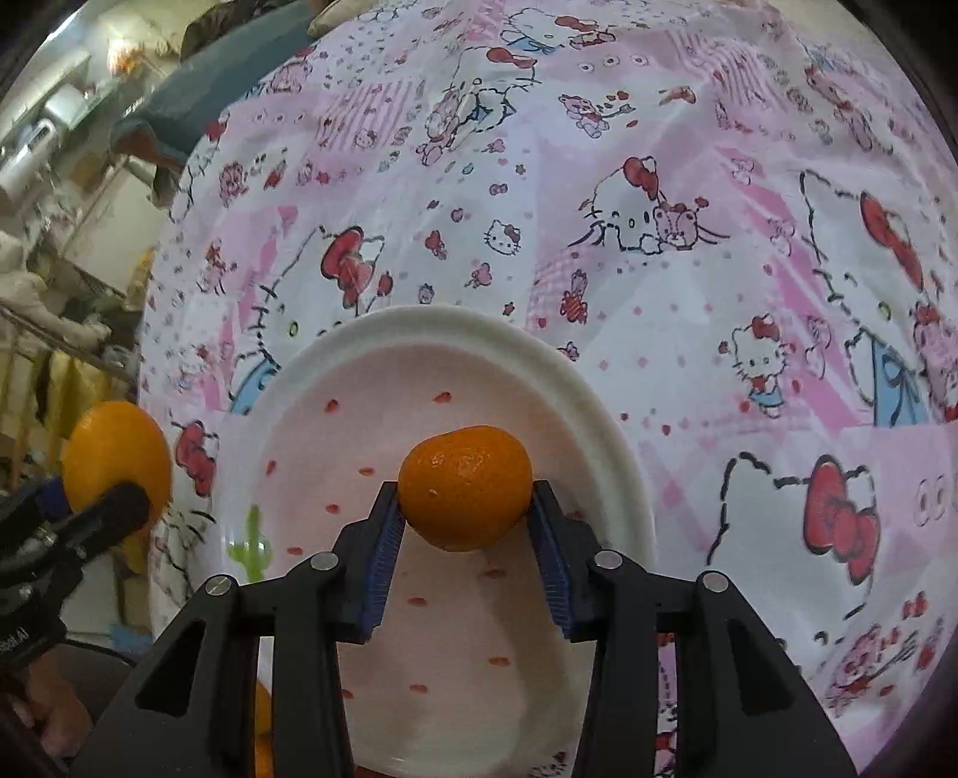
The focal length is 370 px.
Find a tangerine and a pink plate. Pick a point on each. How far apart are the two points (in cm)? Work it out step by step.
Tangerine: pixel (464, 482), depth ≈ 10.1 cm
Pink plate: pixel (467, 681), depth ≈ 11.4 cm
Difference in the image plane ≈ 8.8 cm
Depth difference = 11.4 - 10.1 = 1.3 cm
Total distance = √(difference in the image plane² + depth difference²) = √(8.8² + 1.3²) = 8.9 cm
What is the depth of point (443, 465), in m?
0.107
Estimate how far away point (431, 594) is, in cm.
13.4
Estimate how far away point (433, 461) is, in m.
0.109
